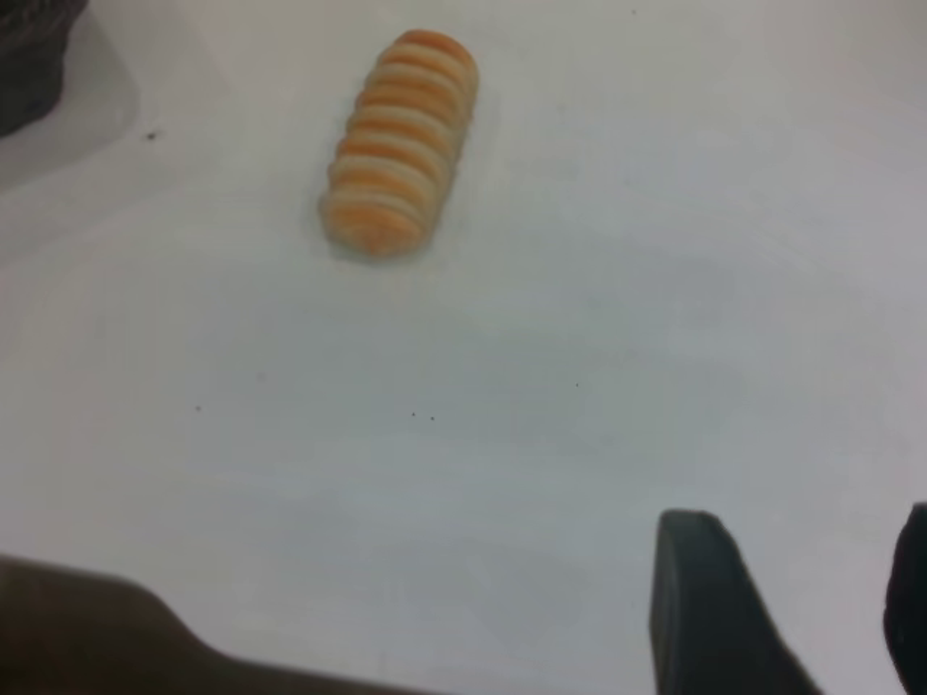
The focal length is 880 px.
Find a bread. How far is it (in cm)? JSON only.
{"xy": [391, 173], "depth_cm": 45.2}
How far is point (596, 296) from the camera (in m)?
0.483
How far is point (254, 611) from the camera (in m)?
0.395
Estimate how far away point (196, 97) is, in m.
0.517
